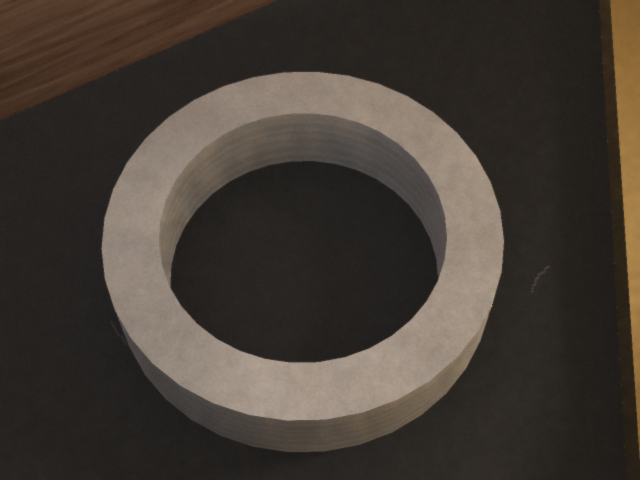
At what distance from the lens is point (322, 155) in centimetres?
31.0

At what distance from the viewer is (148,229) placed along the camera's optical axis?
0.897ft

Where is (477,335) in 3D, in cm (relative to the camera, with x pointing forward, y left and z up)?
(26.5, -4.0, -2.4)

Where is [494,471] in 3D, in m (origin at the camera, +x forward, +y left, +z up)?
(0.266, -0.045, -0.059)

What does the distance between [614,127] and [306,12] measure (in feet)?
0.35

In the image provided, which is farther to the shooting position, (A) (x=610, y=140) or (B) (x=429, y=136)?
(A) (x=610, y=140)

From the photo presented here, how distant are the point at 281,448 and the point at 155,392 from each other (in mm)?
38

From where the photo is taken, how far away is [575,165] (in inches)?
12.29

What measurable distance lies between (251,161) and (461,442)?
0.335 ft

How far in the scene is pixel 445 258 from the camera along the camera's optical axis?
26.9 cm

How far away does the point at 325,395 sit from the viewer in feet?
0.82

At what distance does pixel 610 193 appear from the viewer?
1.007ft

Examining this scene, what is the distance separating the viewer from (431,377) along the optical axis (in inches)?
9.95

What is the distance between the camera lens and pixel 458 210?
0.906 ft

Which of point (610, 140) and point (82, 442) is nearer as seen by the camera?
point (82, 442)

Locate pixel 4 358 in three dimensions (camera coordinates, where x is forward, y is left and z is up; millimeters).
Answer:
(281, 86, -32)

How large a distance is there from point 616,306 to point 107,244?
0.14 m

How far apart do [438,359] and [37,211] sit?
128mm

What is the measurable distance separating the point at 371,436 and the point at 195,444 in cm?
4.6

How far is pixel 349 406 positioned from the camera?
249 mm

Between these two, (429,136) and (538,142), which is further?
(538,142)
